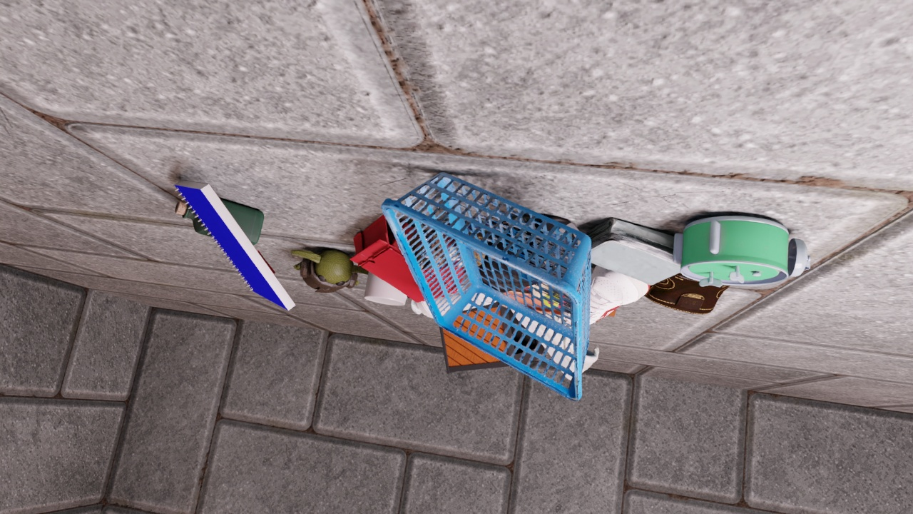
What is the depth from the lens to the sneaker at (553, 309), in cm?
133.7
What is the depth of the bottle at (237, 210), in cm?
107.0
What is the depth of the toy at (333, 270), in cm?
135.2
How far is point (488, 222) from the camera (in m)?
0.95
